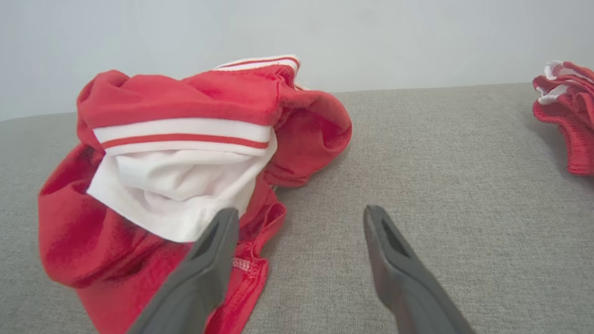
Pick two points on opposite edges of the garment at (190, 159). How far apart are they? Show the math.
Physical span ≈ 18.9 cm
Endpoints: (96, 327), (246, 60)
Span in pixels = √((246 − 96)² + (327 − 60)²) = 306 px
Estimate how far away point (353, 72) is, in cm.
55.5
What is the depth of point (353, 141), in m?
0.297
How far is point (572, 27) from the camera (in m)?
0.467
